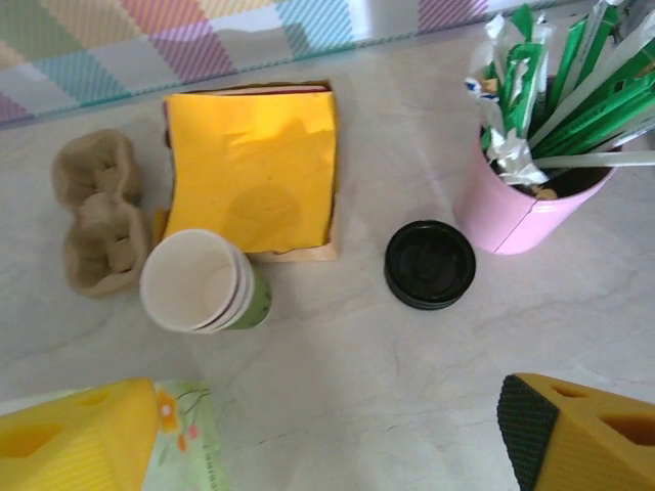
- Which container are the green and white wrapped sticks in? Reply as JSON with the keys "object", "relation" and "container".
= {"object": "green and white wrapped sticks", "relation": "in", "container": "pink bucket-like cup"}
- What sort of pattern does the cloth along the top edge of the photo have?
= Multicoloured checks
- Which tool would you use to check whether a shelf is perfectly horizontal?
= A spirit level
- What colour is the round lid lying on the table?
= Black
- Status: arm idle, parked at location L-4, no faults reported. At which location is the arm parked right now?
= L-4
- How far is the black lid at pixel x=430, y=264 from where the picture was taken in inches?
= 16.4
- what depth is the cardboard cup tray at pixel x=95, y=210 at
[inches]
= 18.8
